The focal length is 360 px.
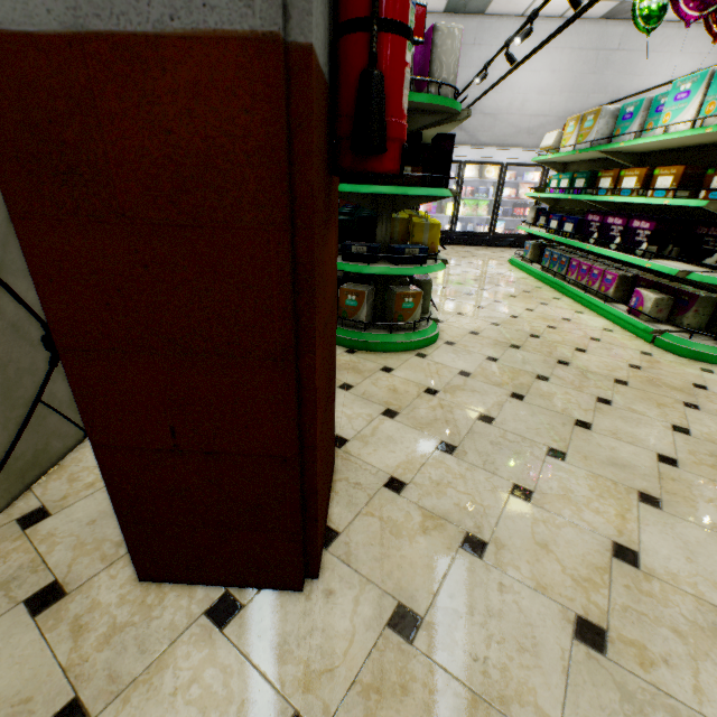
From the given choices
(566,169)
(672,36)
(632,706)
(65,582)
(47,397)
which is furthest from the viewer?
(672,36)

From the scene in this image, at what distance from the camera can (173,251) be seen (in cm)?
79

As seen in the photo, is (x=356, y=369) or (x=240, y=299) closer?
(x=240, y=299)

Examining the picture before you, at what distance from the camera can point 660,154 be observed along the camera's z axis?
441cm

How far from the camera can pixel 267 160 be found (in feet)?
2.32

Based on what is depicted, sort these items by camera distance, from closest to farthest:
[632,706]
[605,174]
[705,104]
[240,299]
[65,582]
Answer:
[240,299]
[632,706]
[65,582]
[705,104]
[605,174]

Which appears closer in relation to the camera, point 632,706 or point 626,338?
point 632,706

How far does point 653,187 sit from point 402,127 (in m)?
4.47

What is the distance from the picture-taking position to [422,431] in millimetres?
2186

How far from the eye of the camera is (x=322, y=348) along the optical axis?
107cm

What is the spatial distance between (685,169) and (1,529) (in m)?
5.70

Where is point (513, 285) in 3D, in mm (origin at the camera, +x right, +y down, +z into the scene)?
(2495, -1180, 5766)

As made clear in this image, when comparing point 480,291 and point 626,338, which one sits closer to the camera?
point 626,338

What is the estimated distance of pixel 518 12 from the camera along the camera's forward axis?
26.6 ft

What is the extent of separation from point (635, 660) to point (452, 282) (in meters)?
5.11

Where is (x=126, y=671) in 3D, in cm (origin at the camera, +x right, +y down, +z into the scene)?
(-69, 93, 107)

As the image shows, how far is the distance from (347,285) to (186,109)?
2.61m

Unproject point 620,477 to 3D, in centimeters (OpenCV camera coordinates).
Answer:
(138, 63, 190)

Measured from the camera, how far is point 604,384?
111 inches

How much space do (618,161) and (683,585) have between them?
5.41 meters

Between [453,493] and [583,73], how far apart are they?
448 inches

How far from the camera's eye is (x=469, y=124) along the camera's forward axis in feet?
30.2

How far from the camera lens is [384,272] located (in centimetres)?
294
